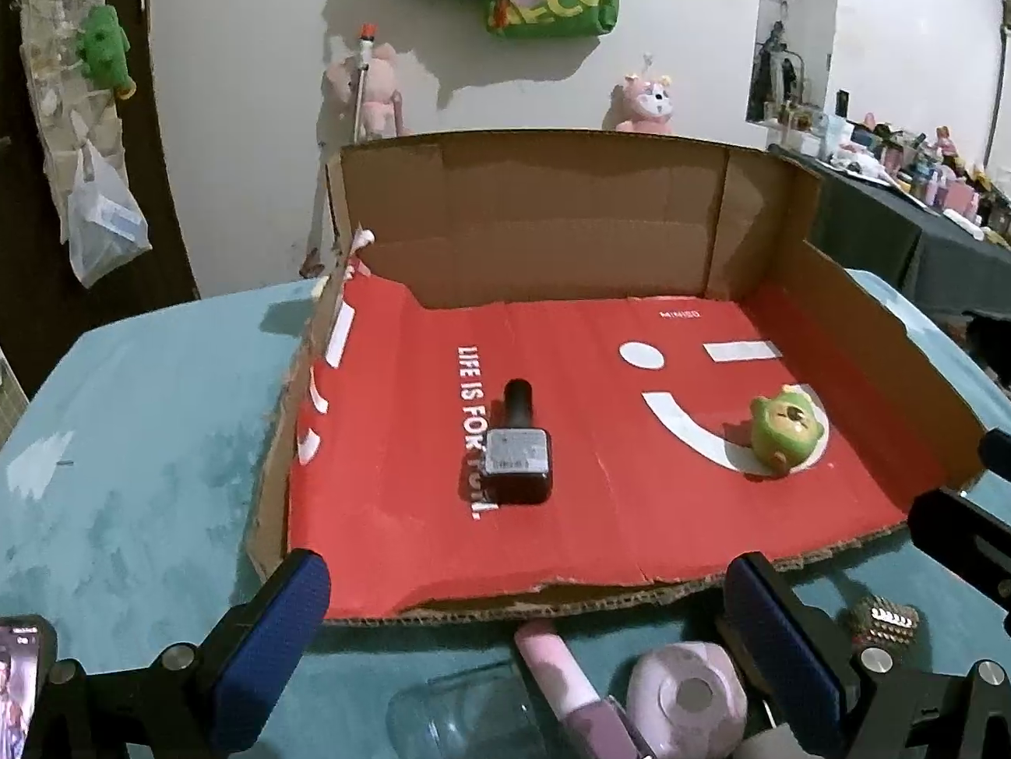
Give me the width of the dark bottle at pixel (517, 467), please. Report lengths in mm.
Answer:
31 mm
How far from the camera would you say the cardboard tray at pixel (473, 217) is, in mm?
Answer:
320 mm
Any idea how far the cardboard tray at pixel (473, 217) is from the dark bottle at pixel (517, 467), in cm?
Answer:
19.5 cm
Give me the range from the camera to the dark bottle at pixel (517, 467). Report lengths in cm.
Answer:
22.1 cm
